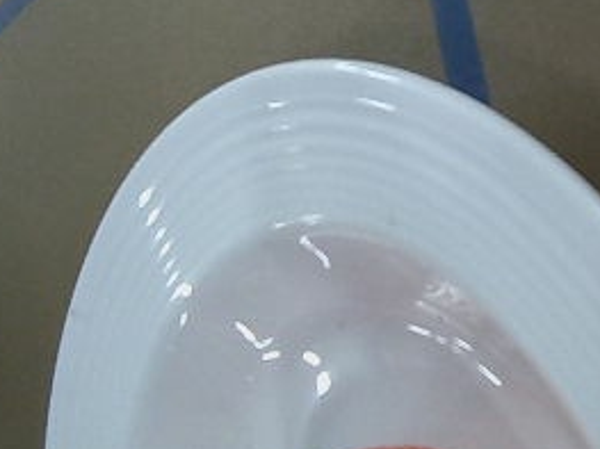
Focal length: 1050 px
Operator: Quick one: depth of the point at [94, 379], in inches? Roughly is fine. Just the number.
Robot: 11
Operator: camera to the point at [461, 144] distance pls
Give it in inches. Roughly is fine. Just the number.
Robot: 6
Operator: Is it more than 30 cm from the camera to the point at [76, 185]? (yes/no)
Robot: yes
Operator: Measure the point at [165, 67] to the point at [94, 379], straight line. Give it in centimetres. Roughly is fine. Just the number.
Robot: 9
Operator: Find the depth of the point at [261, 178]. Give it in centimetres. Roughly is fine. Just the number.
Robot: 21
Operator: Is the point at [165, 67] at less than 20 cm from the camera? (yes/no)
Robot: no
